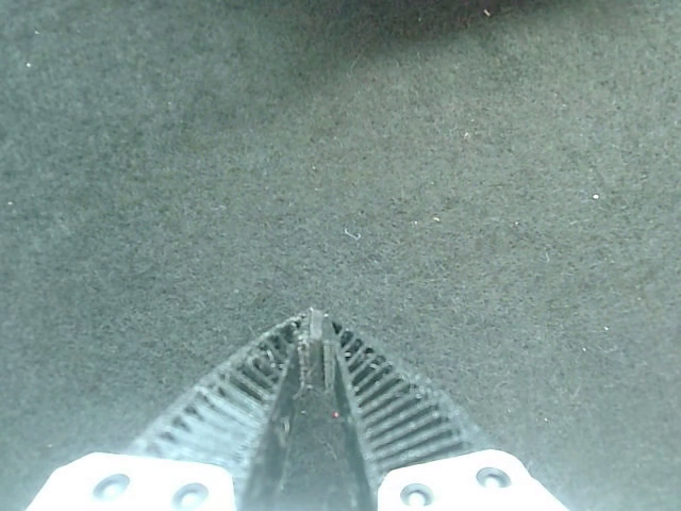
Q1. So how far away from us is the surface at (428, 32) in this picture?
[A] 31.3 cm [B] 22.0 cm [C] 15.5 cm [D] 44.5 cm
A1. C

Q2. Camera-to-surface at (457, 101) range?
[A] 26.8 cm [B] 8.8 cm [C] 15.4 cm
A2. C

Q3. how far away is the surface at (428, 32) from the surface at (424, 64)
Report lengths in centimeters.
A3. 1.0 cm

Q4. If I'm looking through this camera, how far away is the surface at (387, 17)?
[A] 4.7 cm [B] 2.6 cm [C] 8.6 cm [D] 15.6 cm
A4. D

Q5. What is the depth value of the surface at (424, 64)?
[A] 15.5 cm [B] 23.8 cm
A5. A

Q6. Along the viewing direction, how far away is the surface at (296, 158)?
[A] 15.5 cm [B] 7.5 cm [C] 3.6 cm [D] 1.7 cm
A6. A

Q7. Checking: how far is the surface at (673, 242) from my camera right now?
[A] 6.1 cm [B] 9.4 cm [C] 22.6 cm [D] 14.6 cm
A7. D

